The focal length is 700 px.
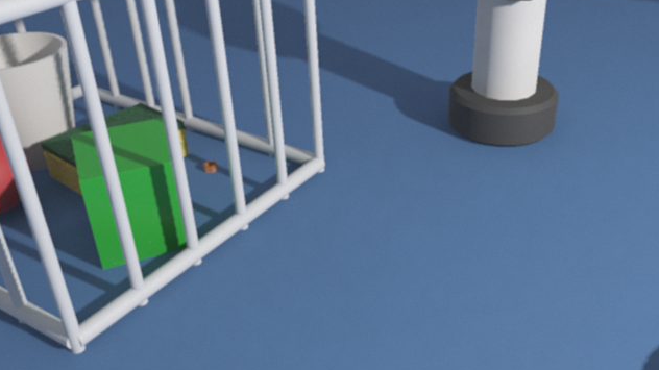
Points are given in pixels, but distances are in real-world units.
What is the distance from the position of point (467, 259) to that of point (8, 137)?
0.268m

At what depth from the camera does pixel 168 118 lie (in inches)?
15.58

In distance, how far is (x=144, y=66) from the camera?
0.610m

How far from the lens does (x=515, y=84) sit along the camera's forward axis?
550 millimetres

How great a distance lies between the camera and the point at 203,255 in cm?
45.0

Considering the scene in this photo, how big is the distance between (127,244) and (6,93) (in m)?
0.199

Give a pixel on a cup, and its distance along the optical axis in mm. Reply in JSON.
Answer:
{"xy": [24, 88], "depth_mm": 522}

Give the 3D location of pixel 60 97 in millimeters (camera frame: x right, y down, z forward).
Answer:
(-205, -67, 549)

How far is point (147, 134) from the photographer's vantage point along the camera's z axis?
0.464 meters

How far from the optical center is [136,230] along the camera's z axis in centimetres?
44.5

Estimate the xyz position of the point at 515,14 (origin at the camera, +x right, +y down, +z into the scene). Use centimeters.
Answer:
(14.1, -13.0, 52.1)

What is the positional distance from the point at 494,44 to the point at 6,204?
0.374m

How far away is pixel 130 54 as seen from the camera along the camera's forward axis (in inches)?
30.61

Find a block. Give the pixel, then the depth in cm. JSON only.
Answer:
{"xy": [139, 189], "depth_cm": 43.3}

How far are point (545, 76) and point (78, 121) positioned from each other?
0.443m

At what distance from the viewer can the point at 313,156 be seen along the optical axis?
1.769 feet
